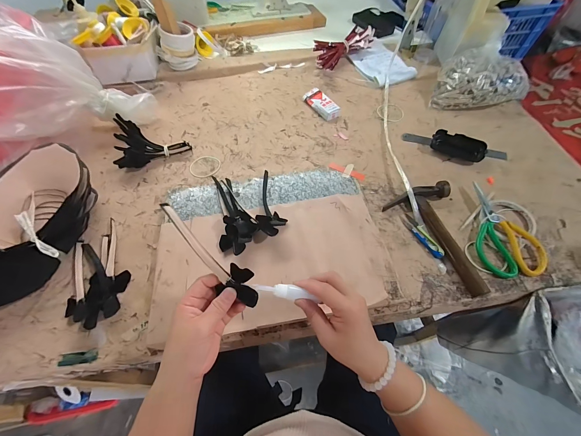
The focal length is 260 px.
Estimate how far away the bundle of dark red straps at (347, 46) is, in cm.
80.6
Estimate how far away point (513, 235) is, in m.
0.478
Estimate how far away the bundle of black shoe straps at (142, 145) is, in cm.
60.5
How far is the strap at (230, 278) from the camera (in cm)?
33.1
